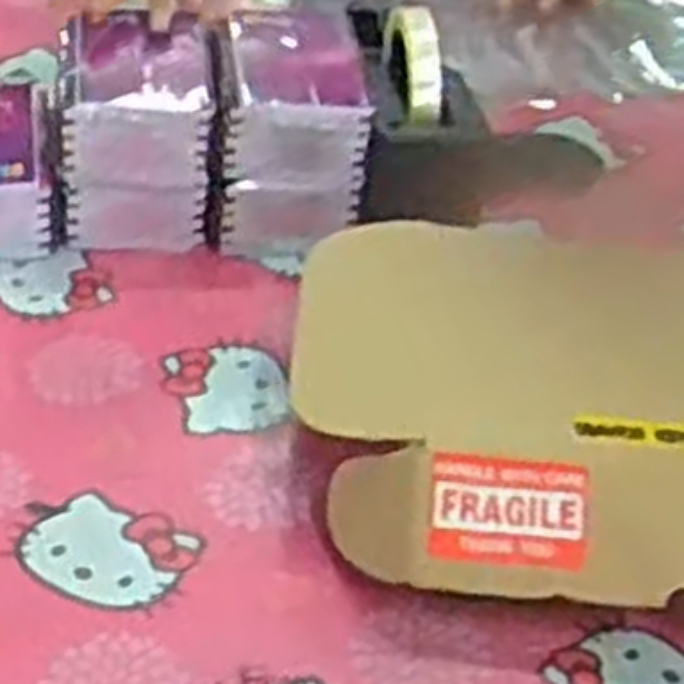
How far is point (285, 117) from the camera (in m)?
0.914
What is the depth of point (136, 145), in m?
0.890
